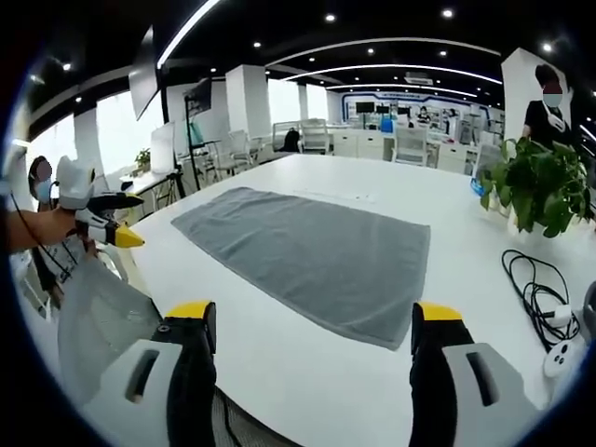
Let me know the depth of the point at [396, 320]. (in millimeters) 237mm
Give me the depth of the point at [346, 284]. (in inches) 12.4in
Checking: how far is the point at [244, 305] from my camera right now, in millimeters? 286mm
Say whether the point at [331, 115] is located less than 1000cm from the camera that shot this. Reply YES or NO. YES
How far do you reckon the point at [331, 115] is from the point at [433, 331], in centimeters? 734.0cm
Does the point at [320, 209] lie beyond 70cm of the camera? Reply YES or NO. NO
